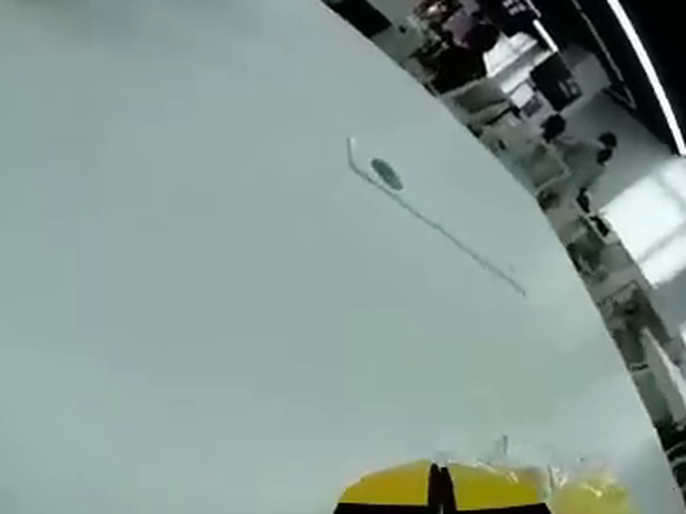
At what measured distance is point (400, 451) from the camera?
0.583 feet

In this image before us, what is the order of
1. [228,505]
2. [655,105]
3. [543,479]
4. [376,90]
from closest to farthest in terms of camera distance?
1. [228,505]
2. [543,479]
3. [376,90]
4. [655,105]

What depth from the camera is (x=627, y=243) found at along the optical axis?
4.215 m

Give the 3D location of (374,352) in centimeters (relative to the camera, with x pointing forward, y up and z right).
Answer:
(21.5, -5.2, 1.7)

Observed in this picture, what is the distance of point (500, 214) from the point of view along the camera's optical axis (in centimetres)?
62.5

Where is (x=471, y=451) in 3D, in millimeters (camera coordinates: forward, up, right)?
(209, -118, 73)

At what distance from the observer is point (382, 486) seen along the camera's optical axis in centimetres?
8.7

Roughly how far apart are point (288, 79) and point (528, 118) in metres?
3.570

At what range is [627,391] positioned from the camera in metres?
0.544

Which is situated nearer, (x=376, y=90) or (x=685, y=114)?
(x=376, y=90)

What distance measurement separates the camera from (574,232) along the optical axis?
4120mm

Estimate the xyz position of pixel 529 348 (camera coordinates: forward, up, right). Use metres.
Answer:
(0.362, -0.094, 0.187)

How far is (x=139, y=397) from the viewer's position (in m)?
0.120

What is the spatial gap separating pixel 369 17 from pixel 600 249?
3.727 meters

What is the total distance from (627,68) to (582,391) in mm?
6178

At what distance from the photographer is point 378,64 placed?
0.692 m

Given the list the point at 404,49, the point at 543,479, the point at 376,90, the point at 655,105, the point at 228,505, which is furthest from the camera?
the point at 655,105

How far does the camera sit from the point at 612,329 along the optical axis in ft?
12.895

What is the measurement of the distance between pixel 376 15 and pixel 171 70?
249.4 centimetres

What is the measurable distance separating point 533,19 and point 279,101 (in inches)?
131.33

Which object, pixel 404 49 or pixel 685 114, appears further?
pixel 685 114

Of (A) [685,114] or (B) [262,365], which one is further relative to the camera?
(A) [685,114]

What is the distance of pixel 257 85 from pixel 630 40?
476.9 centimetres
